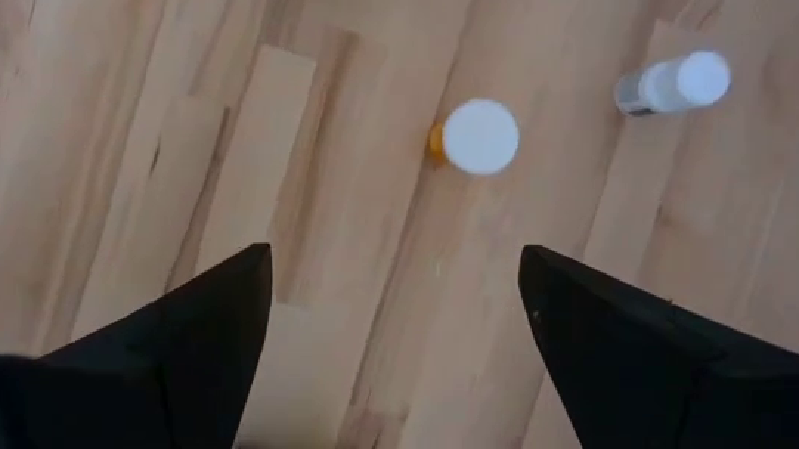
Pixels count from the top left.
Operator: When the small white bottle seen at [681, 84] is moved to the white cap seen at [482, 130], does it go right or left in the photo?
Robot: Left
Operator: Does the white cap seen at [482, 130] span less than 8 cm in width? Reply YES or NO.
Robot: YES
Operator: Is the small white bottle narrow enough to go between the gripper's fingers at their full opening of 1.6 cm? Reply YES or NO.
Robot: NO
